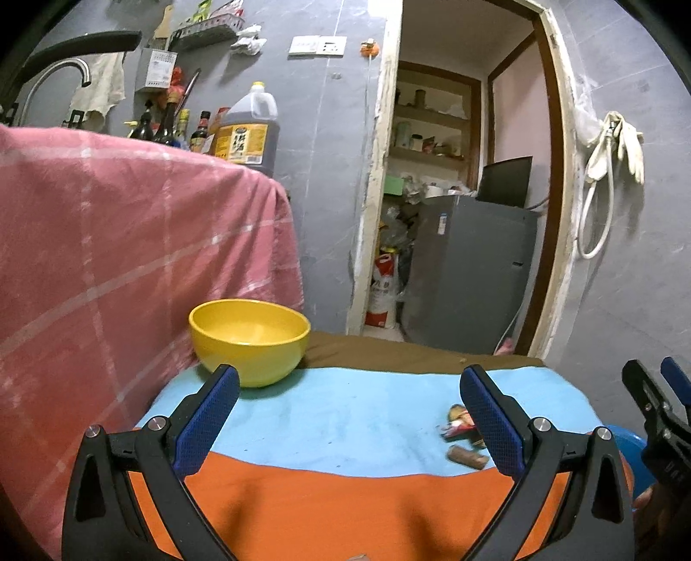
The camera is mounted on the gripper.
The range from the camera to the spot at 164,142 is four hundred sixty-nine millimetres.
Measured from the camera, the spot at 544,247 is eight hundred five millimetres away.
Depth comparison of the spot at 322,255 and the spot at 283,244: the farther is the spot at 322,255.
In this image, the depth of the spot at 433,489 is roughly one hundred fifty-six millimetres.
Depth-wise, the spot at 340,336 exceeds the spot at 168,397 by one hundred eighty-seven millimetres.
